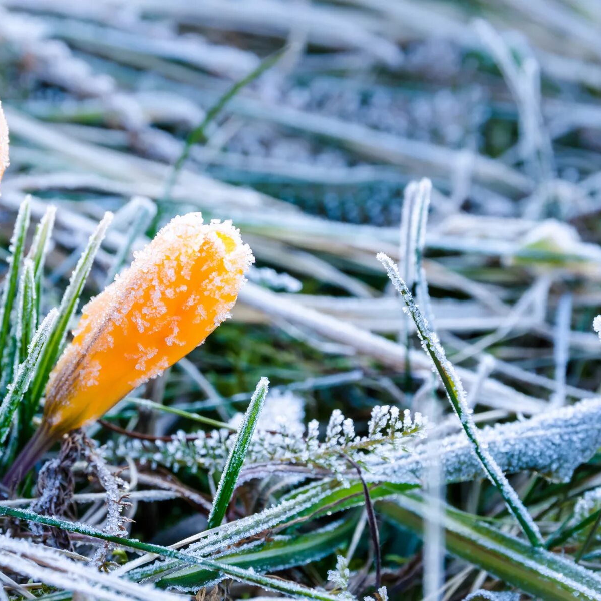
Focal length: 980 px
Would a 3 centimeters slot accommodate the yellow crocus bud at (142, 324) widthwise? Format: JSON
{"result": true}
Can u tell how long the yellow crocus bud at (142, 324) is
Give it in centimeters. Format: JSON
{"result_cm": 4.5}
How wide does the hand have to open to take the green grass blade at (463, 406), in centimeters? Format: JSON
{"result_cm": 0.2}
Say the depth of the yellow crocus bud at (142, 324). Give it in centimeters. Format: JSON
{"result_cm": 13.0}
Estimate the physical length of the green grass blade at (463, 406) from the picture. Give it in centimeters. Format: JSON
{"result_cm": 4.6}
